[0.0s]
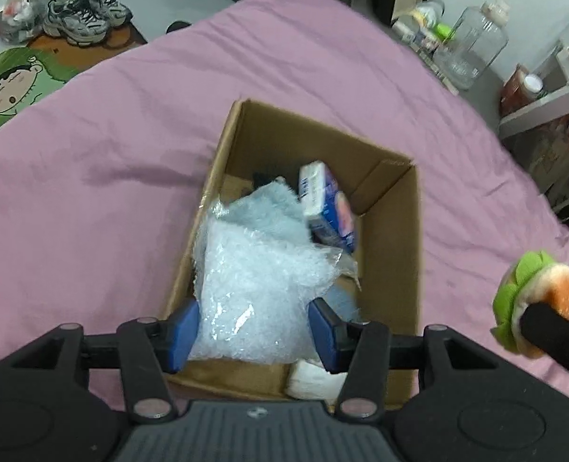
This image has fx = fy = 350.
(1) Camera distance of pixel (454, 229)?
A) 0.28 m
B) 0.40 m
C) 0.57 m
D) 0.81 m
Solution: B)
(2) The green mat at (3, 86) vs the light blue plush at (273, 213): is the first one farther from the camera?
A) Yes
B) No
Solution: A)
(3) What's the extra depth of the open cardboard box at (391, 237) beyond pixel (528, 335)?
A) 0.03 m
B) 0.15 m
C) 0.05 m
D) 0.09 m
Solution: B)
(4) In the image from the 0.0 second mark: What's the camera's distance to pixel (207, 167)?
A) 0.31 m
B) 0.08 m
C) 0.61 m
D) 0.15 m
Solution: A)
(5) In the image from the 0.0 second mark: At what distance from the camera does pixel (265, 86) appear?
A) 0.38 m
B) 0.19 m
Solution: A)
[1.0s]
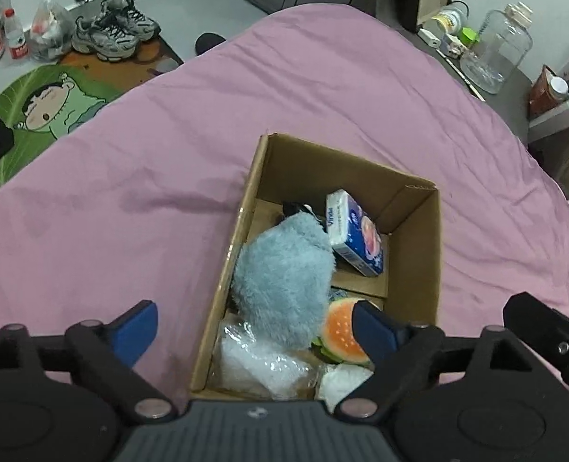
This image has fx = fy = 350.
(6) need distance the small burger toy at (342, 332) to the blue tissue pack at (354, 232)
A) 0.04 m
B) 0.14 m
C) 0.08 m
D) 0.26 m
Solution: C)
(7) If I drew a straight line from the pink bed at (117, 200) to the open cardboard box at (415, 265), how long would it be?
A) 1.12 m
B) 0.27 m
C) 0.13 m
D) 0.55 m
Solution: B)
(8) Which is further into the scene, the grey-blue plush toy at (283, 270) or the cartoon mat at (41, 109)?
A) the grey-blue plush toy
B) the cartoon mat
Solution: B)
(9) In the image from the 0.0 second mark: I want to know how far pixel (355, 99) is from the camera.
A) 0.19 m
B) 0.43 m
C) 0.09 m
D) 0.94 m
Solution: B)
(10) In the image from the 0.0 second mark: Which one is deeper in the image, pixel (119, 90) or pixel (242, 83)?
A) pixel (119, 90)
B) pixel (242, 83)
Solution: B)
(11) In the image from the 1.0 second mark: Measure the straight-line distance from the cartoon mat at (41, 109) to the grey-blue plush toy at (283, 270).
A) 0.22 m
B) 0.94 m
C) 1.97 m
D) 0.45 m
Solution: B)
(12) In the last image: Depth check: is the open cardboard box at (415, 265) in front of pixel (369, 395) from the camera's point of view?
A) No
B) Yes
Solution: A)
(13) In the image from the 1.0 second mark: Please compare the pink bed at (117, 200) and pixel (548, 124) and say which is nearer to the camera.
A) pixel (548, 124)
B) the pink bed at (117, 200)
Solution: B)
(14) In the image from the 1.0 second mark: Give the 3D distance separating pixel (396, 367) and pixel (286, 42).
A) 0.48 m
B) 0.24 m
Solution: A)
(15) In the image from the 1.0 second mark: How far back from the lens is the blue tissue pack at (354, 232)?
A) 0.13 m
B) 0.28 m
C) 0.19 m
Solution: B)
